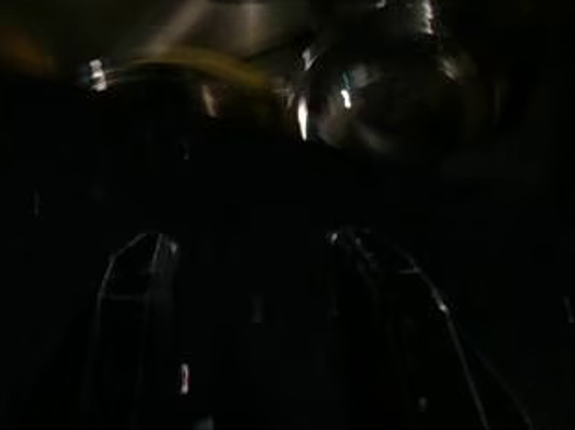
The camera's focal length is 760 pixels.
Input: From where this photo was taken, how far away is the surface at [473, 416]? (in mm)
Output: 74 millimetres
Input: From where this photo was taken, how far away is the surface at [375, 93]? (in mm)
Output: 575 millimetres
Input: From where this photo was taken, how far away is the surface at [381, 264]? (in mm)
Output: 93 millimetres
